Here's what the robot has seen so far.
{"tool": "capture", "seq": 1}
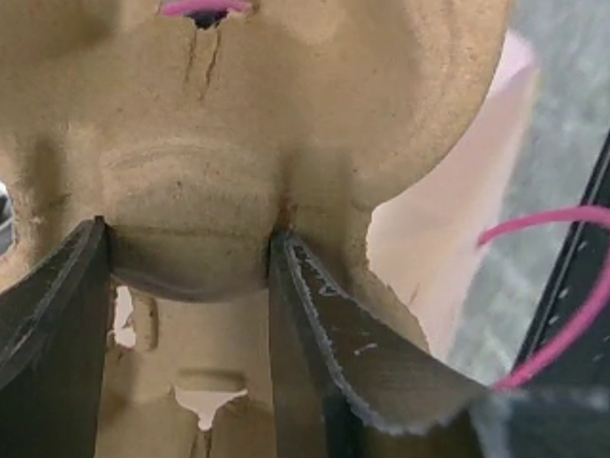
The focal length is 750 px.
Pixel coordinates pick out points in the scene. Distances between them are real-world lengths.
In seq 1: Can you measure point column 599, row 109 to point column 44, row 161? 52.9 centimeters.
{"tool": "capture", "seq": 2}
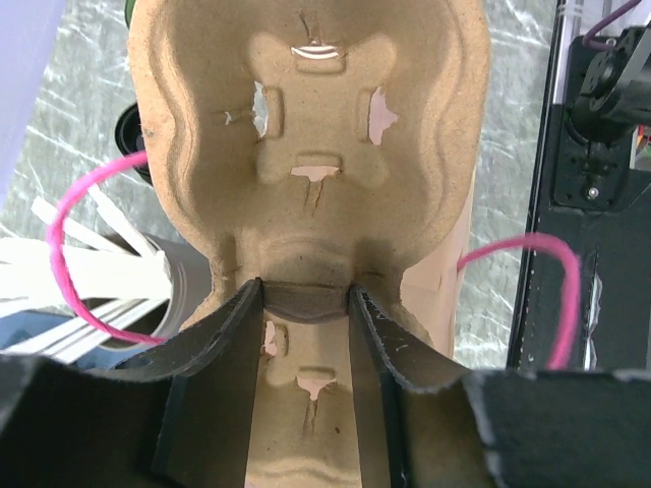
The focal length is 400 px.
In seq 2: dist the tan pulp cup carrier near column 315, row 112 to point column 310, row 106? 0.3 centimeters.
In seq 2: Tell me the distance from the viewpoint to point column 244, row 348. 10.4 centimeters.
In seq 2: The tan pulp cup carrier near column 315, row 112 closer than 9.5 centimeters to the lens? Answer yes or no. No.
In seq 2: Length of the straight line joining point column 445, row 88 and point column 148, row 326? 36.0 centimeters.
